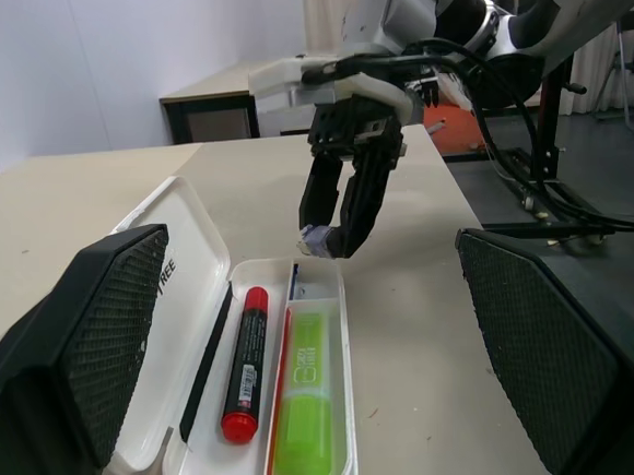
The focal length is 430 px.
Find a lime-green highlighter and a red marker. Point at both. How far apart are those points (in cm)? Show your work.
Lime-green highlighter: pixel (302, 442), depth: about 18.9 cm
Red marker: pixel (242, 412), depth: about 20.8 cm
Offset across the image: about 2.9 cm
Depth offset = 20.8 - 18.9 = 1.9 cm
Total distance = sqrt(offset across the image^2 + depth offset^2) = sqrt(2.9^2 + 1.9^2) = 3.5 cm
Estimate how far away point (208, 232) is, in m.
0.33
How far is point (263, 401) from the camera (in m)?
0.23
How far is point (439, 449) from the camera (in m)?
0.20
